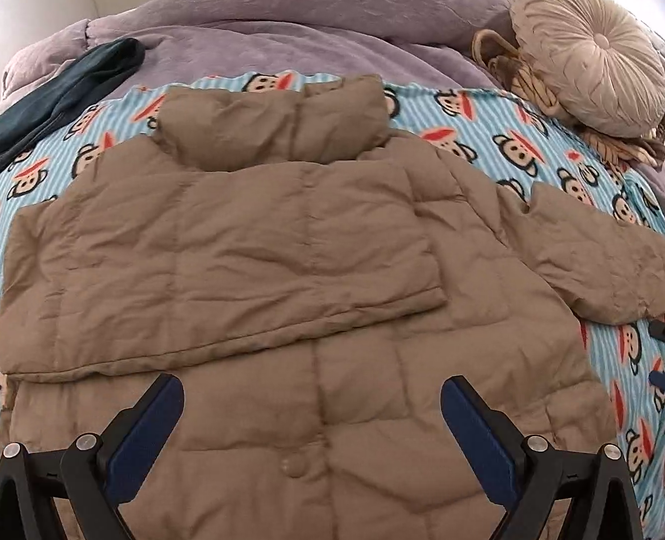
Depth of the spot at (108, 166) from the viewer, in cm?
22.4cm
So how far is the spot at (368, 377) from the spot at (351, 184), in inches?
5.9in
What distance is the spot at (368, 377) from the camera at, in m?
0.183m
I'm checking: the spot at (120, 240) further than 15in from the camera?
No
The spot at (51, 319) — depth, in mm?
154mm
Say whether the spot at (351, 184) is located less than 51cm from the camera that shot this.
Yes
